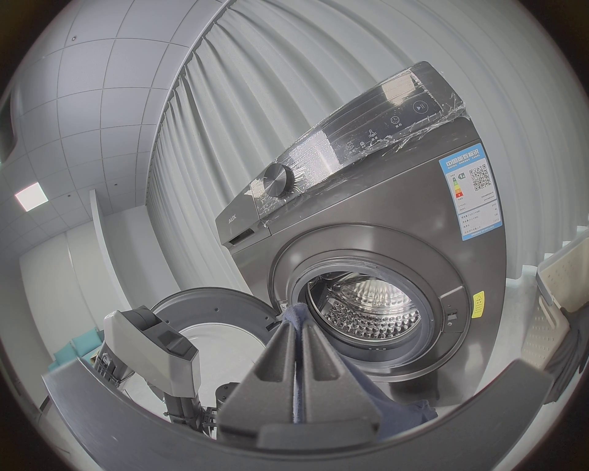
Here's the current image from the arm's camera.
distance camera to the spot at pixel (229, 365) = 324 millimetres
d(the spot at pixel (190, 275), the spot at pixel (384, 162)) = 2901 millimetres
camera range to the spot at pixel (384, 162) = 176 millimetres
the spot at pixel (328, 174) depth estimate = 216 millimetres
